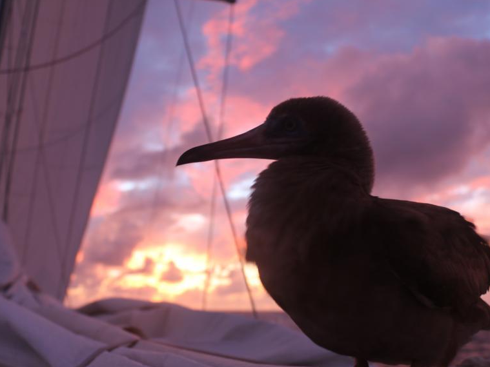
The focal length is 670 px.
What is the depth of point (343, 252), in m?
0.603
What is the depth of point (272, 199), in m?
0.652
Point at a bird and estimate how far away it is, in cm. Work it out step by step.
Pixel: (359, 255)
Endpoints: (262, 126), (439, 364)
Size in pixels = sqrt((439 - 262)**2 + (364 - 126)**2) = 297 px
Real size ~ 28.0 cm
Distance from the camera = focal length * real size / size in pixels = 670 * 28.0 / 297 = 63.2 cm
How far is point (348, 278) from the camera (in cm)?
59.6
